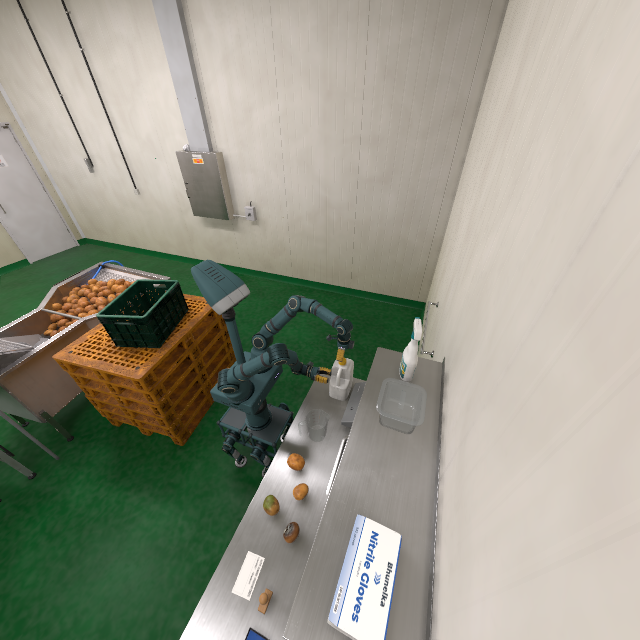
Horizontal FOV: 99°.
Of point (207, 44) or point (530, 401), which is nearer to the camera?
point (530, 401)

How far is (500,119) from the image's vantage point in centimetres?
124.8

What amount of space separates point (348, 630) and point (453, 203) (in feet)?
11.394

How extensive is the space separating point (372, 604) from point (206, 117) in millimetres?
4660

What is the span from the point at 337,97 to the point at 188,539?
4155mm

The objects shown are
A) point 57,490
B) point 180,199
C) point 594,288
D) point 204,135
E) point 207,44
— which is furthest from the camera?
point 180,199

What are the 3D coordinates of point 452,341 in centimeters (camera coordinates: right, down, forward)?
(55.5, 9.0, 114.9)

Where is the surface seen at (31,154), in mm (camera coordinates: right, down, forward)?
(-5254, -3014, 4993)

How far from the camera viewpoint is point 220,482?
2.170 m

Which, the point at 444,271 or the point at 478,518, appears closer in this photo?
the point at 478,518

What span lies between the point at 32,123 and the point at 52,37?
172.3 cm

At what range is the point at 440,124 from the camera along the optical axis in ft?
8.967

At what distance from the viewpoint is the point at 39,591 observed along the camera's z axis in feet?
5.545

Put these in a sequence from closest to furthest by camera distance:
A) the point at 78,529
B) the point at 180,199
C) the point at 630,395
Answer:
the point at 630,395 < the point at 78,529 < the point at 180,199

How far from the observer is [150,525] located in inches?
76.83

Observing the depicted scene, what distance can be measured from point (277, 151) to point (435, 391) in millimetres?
3516

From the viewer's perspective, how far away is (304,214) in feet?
12.537

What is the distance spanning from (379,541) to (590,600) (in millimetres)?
564

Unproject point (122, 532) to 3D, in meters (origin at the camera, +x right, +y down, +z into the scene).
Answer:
(-1.384, 1.489, 1.921)

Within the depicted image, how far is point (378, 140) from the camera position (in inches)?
118.19

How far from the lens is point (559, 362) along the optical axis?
13.99 inches

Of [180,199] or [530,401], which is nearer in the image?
[530,401]

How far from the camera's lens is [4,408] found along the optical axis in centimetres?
228.5
